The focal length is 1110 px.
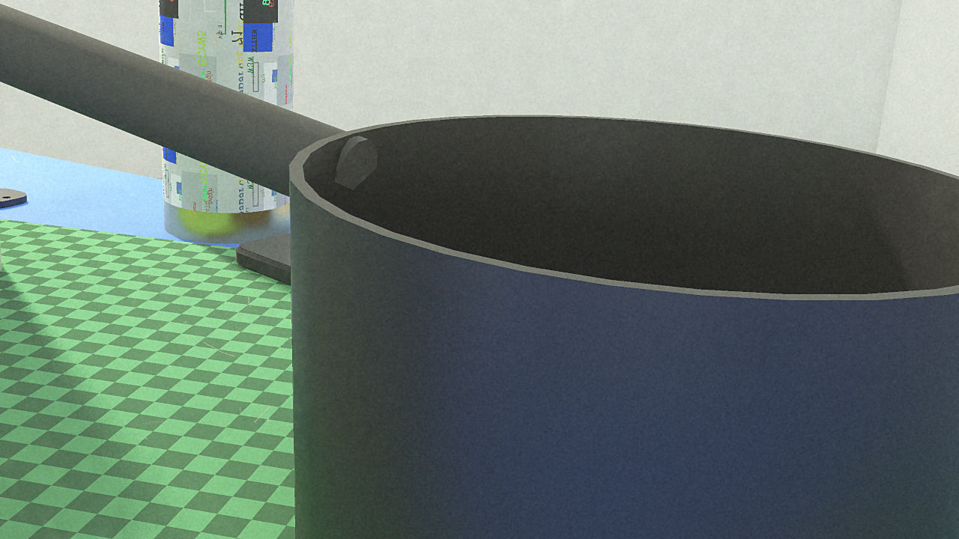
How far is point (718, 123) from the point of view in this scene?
4.305 metres

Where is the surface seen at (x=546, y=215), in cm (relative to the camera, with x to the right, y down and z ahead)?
(2.1, -1.6, 34.2)

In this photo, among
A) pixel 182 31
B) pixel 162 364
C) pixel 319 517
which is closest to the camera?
pixel 319 517

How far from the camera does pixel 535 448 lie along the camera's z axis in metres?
0.193

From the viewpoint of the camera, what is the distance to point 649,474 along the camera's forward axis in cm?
18.9

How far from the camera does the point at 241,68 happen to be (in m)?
0.501

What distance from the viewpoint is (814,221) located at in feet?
1.057

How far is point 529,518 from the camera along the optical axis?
19.7cm

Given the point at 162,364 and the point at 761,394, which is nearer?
the point at 761,394

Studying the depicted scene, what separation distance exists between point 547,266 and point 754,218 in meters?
0.064

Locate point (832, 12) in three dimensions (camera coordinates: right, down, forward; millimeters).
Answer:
(1376, -1005, 4350)

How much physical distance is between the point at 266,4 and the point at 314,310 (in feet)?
1.009

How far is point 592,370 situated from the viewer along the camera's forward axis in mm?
185

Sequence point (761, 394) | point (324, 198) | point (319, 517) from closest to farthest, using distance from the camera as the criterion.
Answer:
point (761, 394) → point (319, 517) → point (324, 198)

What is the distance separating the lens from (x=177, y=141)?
0.301 m

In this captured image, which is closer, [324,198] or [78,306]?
[324,198]

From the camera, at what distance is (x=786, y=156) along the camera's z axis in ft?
1.064

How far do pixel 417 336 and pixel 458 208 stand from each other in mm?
133

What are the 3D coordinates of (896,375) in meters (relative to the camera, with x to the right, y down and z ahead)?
(0.070, 0.018, 0.188)

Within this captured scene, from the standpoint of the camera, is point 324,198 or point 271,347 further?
point 271,347

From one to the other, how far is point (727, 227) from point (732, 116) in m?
4.124

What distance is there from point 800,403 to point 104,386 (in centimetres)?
24.5

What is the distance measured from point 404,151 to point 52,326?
0.566 feet
